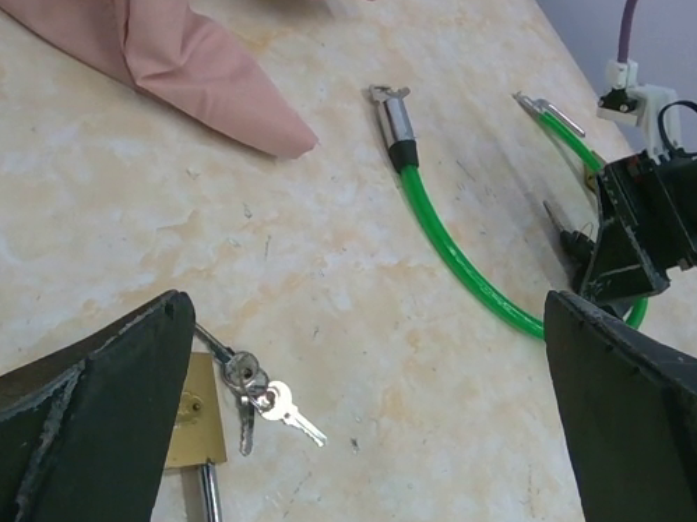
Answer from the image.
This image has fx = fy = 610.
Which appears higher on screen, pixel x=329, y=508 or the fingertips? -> the fingertips
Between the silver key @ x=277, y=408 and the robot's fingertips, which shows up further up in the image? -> the robot's fingertips
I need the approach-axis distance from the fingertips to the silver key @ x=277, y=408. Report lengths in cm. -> 4.4
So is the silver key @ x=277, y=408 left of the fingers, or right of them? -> left
